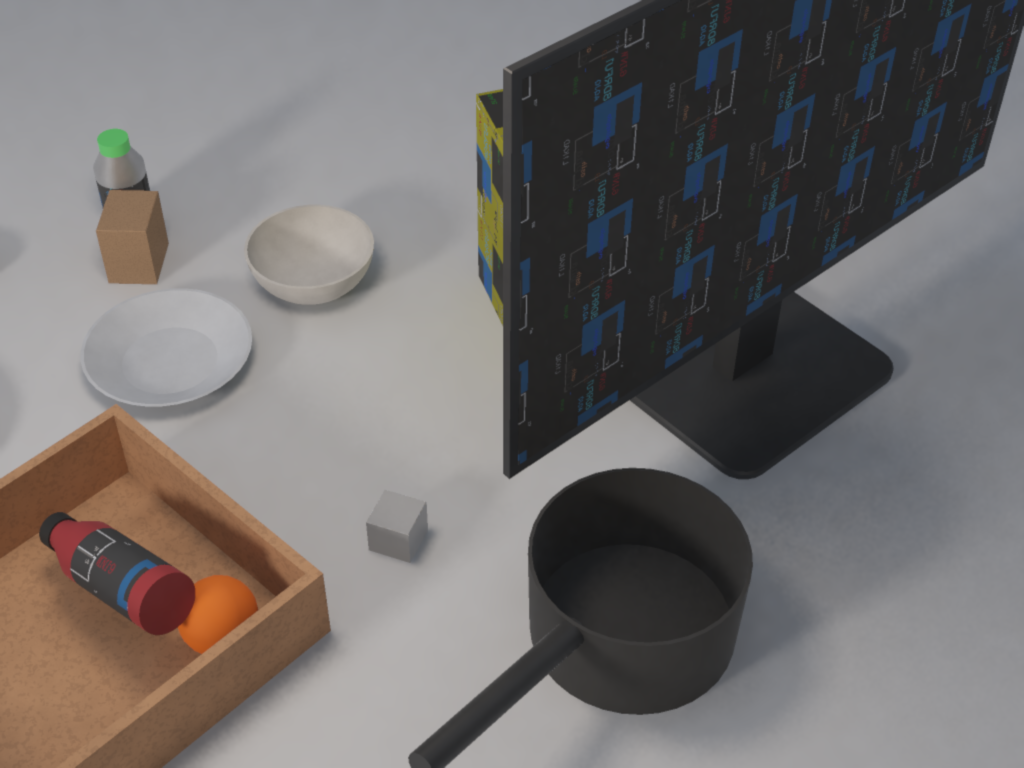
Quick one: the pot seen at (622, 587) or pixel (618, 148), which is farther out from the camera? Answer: Of the pair pixel (618, 148) and the pot seen at (622, 587), the one farther out is the pot seen at (622, 587).
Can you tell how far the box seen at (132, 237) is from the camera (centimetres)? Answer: The distance between the lens and the box seen at (132, 237) is 146.1cm.
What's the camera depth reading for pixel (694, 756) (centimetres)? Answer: The z-distance from the camera to pixel (694, 756) is 114.0cm.
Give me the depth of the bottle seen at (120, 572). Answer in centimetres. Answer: The picture puts the bottle seen at (120, 572) at a depth of 114.1cm.
